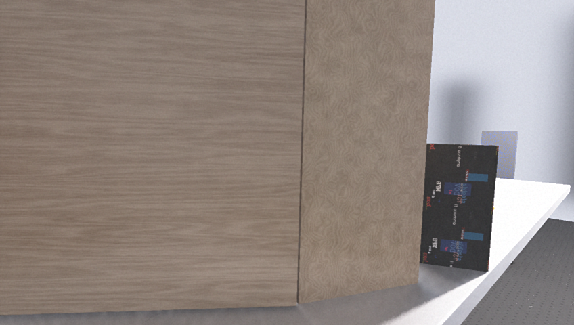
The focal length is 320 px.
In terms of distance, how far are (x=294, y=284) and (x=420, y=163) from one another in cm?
20.4

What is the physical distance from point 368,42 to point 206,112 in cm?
18.6

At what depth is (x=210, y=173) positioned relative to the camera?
31.3cm

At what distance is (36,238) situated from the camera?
30.2 cm

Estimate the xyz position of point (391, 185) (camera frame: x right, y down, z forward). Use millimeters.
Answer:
(121, 26, 372)

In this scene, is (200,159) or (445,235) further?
(445,235)

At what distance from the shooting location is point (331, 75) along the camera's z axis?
33.2cm

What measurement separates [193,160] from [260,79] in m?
0.10

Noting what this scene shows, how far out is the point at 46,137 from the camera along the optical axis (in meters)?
0.29

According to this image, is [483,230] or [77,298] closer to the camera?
[77,298]

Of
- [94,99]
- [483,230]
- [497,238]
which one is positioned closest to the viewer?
[94,99]

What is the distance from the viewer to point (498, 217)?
0.74 metres

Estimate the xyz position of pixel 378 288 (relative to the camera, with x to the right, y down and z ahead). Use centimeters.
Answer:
(10.7, 14.8, 37.8)

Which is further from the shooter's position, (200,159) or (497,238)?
(497,238)

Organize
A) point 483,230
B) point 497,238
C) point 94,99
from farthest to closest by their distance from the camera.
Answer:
point 497,238
point 483,230
point 94,99

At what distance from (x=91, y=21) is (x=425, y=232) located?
467 millimetres

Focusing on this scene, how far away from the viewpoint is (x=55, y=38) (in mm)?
288

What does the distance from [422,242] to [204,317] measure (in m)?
0.31

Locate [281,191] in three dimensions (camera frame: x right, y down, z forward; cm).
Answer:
(-0.5, 2.9, 32.2)

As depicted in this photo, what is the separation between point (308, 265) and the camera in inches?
13.48

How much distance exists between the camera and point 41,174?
0.975 ft

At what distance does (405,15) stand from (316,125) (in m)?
0.16

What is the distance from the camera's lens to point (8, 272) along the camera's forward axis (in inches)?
11.89
